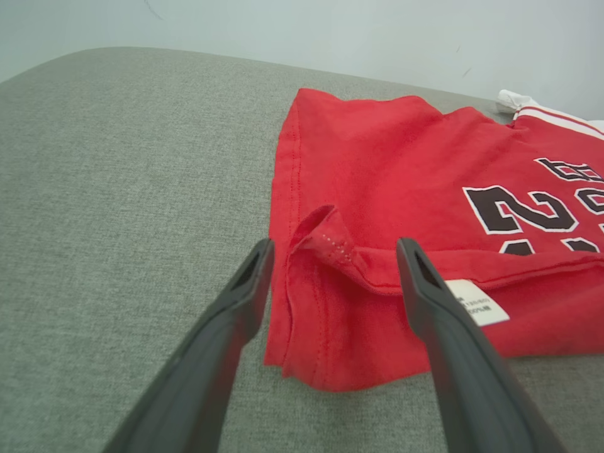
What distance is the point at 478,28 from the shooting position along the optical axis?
48.3 centimetres

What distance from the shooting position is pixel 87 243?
16.0cm

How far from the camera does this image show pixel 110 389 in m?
0.13

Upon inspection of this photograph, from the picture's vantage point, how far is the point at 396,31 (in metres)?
0.50

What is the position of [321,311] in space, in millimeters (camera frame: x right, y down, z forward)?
(8, 36, 129)

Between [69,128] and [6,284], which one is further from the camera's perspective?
[69,128]

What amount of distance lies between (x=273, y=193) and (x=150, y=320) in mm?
91

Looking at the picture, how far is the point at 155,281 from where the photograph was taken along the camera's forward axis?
151mm

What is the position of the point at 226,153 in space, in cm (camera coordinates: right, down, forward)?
(-5.1, -4.9, 21.2)

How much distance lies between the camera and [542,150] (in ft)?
0.79

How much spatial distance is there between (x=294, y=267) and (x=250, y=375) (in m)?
0.05

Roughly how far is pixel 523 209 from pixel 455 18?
1.479 ft

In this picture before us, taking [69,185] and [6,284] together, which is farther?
[69,185]

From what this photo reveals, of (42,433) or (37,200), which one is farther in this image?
(37,200)

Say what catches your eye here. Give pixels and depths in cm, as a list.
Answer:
- white label [477, 301]: 11.5 cm
- hem [324, 243]: 11.7 cm

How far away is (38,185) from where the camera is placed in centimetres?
18.2

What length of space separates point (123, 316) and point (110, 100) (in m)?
0.20

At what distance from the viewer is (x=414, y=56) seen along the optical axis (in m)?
0.52
